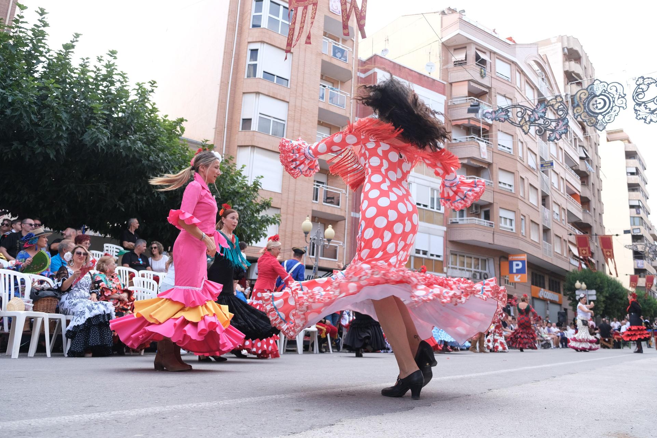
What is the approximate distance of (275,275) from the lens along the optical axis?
8165 millimetres

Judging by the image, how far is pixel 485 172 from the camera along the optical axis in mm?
37906

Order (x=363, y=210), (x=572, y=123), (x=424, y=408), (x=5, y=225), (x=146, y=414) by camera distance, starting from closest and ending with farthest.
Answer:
(x=146, y=414), (x=424, y=408), (x=363, y=210), (x=5, y=225), (x=572, y=123)

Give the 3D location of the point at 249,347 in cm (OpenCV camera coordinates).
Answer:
(-113, 183, 773)

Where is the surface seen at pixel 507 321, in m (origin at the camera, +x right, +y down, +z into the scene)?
(7.07, 4.05, 21.35)

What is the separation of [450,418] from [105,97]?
14235 millimetres

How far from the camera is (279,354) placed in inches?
327

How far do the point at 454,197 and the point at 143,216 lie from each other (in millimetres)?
12987

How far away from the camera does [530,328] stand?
62.6 feet

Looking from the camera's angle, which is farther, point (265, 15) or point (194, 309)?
point (265, 15)

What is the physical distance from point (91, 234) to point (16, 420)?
1994 centimetres

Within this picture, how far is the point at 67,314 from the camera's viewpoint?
726 cm

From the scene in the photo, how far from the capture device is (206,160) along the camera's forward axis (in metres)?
5.10

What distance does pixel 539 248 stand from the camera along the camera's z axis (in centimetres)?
4117

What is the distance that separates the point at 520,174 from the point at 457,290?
38135mm

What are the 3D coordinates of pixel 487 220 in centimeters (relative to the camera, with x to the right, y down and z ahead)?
(1096, 8, 3736)

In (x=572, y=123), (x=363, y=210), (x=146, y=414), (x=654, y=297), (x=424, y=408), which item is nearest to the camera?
(x=146, y=414)

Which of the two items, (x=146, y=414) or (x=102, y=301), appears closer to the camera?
(x=146, y=414)

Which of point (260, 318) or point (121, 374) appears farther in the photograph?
point (260, 318)

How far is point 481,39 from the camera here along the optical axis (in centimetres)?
3916

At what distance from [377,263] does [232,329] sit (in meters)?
2.24

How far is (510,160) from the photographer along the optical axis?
126ft

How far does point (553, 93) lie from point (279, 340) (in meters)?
45.6
